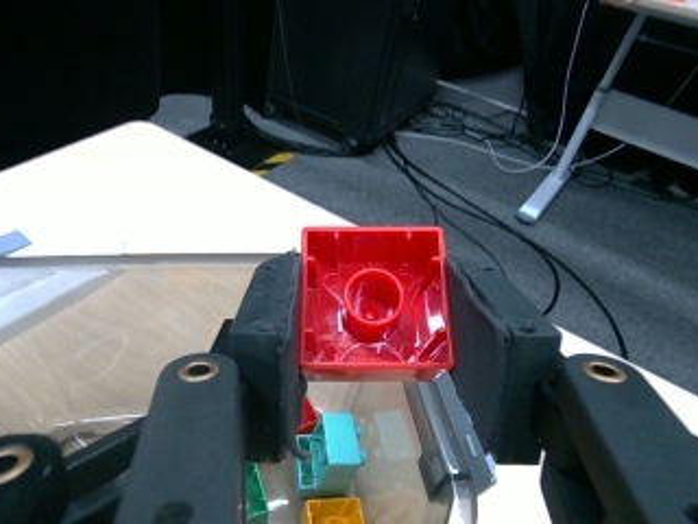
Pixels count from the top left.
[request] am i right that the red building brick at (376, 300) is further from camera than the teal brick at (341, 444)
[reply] Nope.
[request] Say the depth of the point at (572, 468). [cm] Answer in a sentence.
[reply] Seen from the camera, the point at (572, 468) lies at a depth of 6.7 centimeters.
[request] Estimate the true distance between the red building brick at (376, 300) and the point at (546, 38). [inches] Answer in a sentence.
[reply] The 3D distance between the red building brick at (376, 300) and the point at (546, 38) comes to 83.7 inches.
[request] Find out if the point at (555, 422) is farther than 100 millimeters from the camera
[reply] Nope.
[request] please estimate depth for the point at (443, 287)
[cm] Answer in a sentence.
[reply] The point at (443, 287) is at a depth of 10.1 centimeters.
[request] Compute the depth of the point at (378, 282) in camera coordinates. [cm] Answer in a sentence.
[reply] The point at (378, 282) sits 10.1 centimeters from the camera.
